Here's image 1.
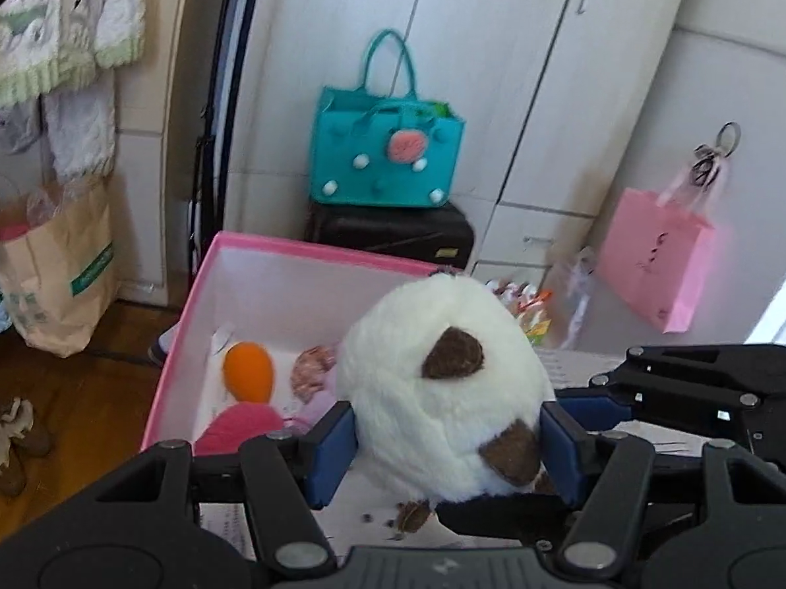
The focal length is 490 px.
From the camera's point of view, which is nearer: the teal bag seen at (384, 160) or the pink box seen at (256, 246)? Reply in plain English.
Depth-wise, of the teal bag seen at (384, 160) and the pink box seen at (256, 246), the nearer is the pink box.

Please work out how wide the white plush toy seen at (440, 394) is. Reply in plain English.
The width across the white plush toy seen at (440, 394) works out to 6.1 cm.

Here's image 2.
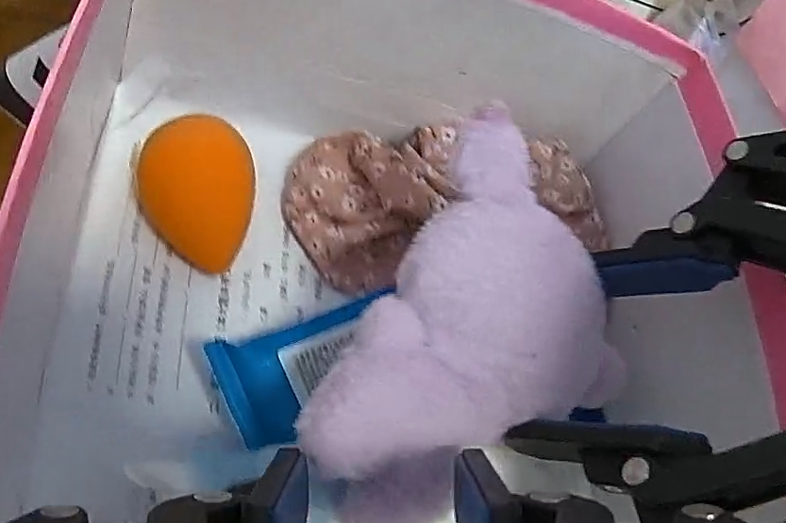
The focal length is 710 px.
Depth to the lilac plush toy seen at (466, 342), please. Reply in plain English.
The lilac plush toy seen at (466, 342) has a depth from the camera of 17.1 cm.

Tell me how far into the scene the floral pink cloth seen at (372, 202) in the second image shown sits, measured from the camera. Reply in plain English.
The range from the camera to the floral pink cloth seen at (372, 202) in the second image shown is 25.3 cm.

